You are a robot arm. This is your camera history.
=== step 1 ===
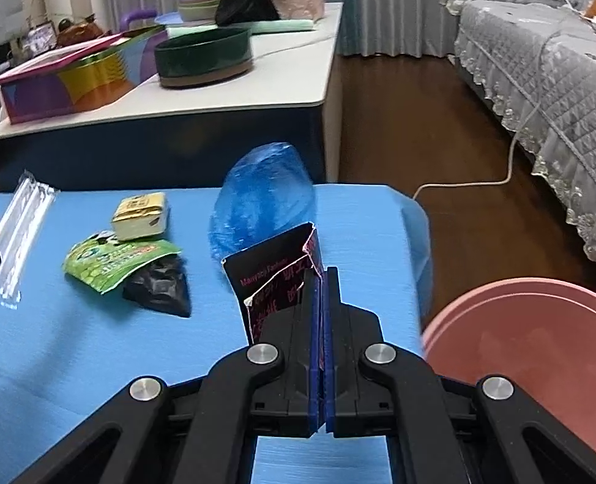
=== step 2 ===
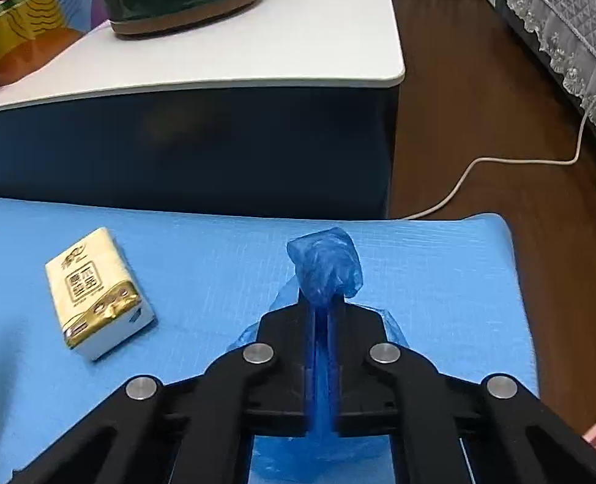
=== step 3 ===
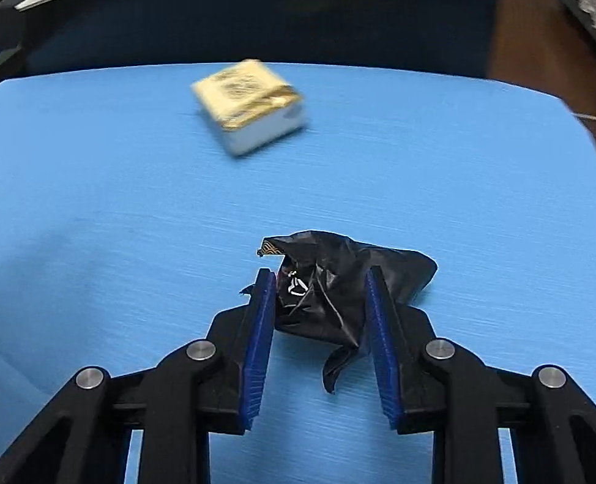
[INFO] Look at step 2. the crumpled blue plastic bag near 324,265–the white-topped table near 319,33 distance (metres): 0.171
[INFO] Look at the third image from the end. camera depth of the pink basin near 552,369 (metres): 0.341
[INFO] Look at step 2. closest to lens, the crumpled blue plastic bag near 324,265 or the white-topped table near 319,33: crumpled blue plastic bag
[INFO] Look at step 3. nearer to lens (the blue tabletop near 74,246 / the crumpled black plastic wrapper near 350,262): crumpled black plastic wrapper
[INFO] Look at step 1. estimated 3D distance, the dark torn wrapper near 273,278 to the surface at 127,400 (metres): 0.072
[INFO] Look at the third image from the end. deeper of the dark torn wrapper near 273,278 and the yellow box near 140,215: yellow box
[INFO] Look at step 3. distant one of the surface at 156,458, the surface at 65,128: surface at 65,128
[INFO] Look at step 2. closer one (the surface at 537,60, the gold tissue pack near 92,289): gold tissue pack near 92,289
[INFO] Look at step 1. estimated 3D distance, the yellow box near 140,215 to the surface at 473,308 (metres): 0.331
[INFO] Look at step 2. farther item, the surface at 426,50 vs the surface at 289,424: surface at 426,50
